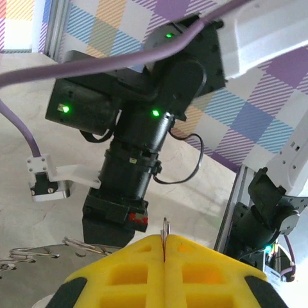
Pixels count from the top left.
Query: Does the camera see the spot at (x=192, y=287) at a greater distance than the spot at (x=224, y=24)?
Result: No
Query: Given the spot at (x=227, y=240) and the spot at (x=279, y=209), return the one closer to the camera. Tell me briefly.
Result: The spot at (x=279, y=209) is in front.
Query: Is the distance from the camera to the spot at (x=1, y=37) greater than the distance to the spot at (x=81, y=65)?
Result: Yes
Query: The spot at (x=132, y=215): less than 16 cm from camera?
Result: No
Query: Distance, the spot at (x=132, y=215) to the spot at (x=279, y=209) (cm)? Tell me briefly.
Result: Close to 25.5 cm.
